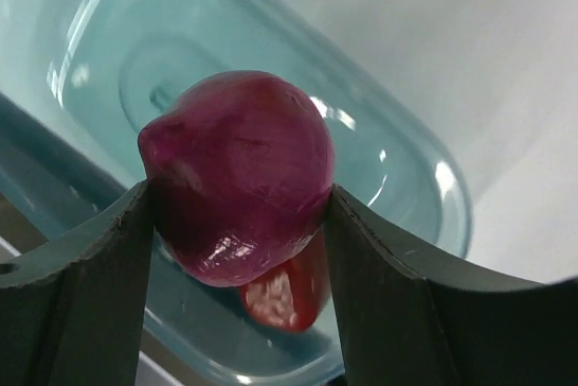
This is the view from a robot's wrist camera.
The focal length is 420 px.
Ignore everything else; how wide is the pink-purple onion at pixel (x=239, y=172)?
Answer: 6.7 centimeters
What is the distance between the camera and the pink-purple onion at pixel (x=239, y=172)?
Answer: 13.0 centimeters
